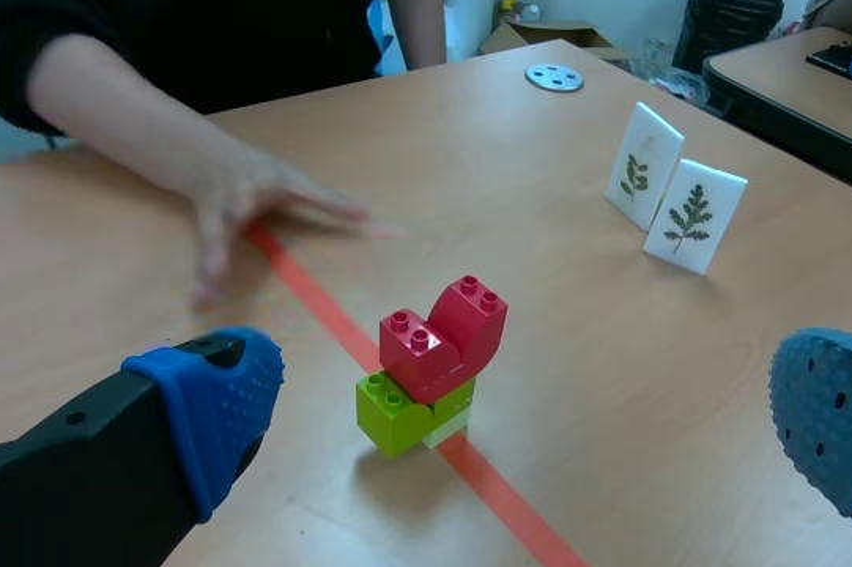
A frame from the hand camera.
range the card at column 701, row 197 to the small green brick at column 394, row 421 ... 324 millimeters
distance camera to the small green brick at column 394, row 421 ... 326 millimeters
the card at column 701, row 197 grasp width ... 54 millimeters
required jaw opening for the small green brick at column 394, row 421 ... 50 millimeters
